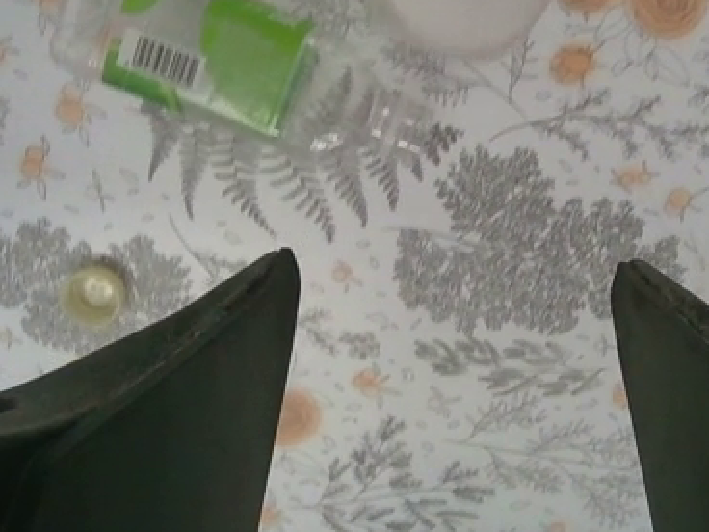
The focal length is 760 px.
If a spotlight crossed the photo starting at the left edge, would it light the pale yellow-green bottle cap at <93, 295> after or before lighting the centre? Before.
Is the pale yellow-green bottle cap at <93, 295> neither right of the centre nor in the exact middle of the photo? Yes.
